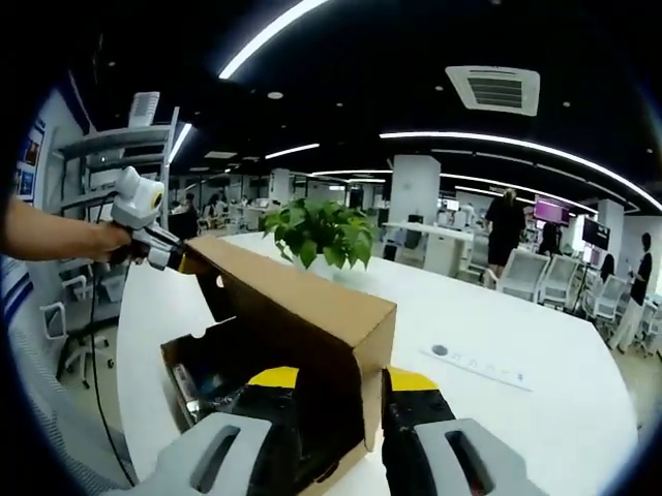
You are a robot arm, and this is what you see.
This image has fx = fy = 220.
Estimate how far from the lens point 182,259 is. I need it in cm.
The distance from the camera to point 182,259 is 24.8 centimeters.
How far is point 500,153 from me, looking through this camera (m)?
Point 500,153 sits 3.579 meters from the camera.
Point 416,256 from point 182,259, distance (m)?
In the real scene, point 416,256 and point 182,259 are separated by 4.627 meters, point to point.
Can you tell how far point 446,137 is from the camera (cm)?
From where the picture was taken, point 446,137 is about 372.7 centimeters away.
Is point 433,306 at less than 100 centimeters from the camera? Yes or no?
yes
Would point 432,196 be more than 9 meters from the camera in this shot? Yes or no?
no
